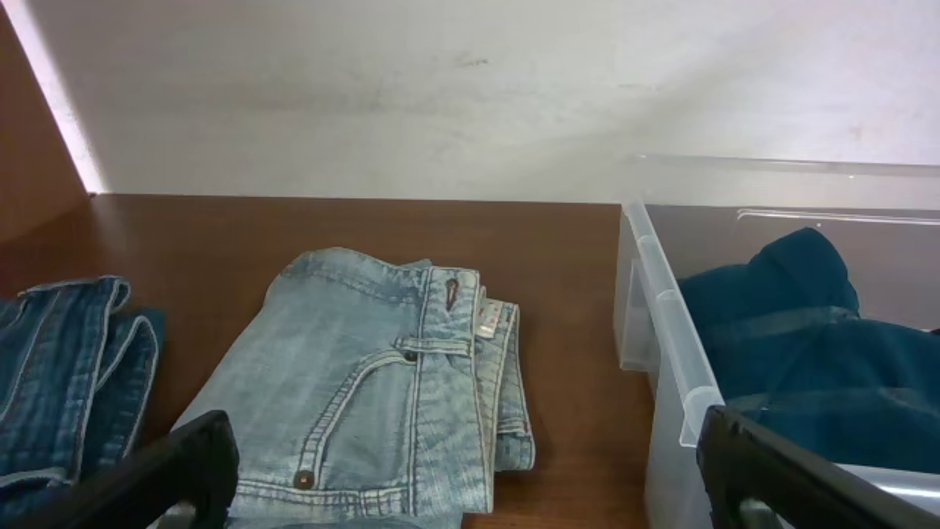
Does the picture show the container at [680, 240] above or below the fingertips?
above
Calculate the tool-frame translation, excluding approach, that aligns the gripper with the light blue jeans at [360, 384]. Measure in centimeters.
left: 6.9 centimeters, then down: 12.5 centimeters
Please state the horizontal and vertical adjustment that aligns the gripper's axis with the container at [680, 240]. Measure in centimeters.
right: 16.5 centimeters, then down: 7.4 centimeters
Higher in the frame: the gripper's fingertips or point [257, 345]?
point [257, 345]
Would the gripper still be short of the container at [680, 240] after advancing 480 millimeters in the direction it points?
no
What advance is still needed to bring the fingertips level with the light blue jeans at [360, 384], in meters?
approximately 0.164 meters
